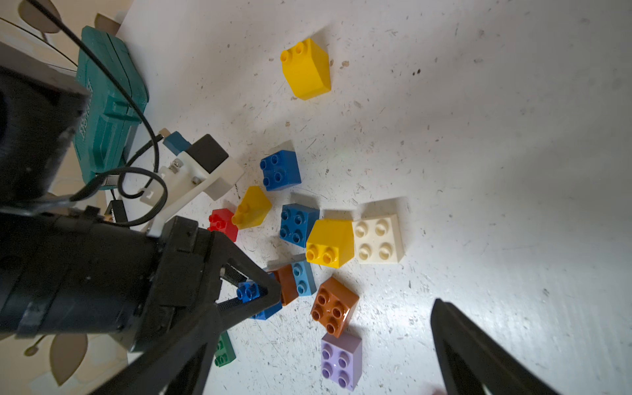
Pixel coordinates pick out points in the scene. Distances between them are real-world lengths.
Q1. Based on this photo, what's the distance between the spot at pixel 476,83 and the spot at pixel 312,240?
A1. Roughly 15.9 cm.

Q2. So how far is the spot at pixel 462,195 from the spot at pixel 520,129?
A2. They're about 4.8 cm apart.

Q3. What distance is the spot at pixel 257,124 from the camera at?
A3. Roughly 25.6 cm.

